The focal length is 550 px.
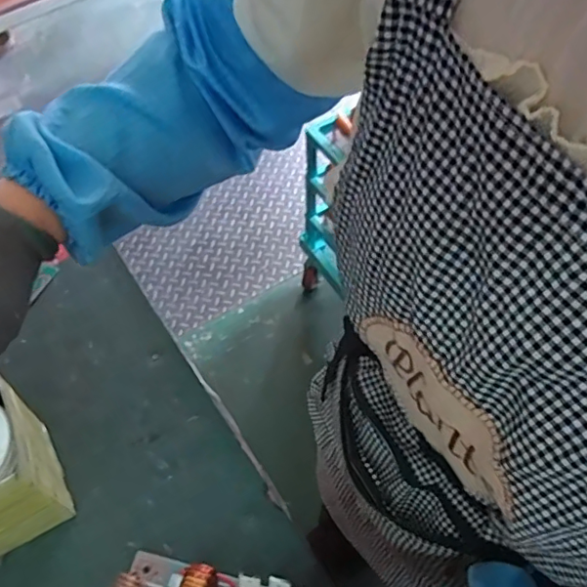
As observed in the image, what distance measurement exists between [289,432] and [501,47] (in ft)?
3.77

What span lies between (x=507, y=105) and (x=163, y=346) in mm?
436

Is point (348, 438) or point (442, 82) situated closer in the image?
point (442, 82)

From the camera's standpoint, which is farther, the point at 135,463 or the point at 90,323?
the point at 90,323

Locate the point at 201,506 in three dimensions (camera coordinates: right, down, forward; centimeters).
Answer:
(-8.0, 18.5, 44.9)

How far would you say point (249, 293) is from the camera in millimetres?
1598

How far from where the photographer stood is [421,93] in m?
0.23

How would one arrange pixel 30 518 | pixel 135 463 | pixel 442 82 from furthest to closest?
pixel 135 463, pixel 30 518, pixel 442 82

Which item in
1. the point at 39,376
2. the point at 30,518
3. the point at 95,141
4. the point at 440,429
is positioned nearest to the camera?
the point at 440,429

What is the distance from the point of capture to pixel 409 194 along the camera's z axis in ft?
0.77

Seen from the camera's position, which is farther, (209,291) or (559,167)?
(209,291)

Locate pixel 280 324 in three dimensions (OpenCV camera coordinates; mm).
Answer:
(-39, 94, 1506)

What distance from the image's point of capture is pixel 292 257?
1671 mm

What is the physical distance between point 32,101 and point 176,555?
2.47 metres

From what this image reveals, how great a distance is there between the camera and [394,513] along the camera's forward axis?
1.191 feet

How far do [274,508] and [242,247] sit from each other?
4.281ft

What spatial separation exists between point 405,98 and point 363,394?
0.691ft

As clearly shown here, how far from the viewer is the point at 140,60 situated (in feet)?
1.24

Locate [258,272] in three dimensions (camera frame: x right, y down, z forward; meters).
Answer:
(-0.110, -0.054, 1.649)

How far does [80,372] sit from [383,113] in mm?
423

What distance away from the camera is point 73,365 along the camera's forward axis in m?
0.55

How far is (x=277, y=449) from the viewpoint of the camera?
1.25 m

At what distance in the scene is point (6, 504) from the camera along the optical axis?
37.5 cm
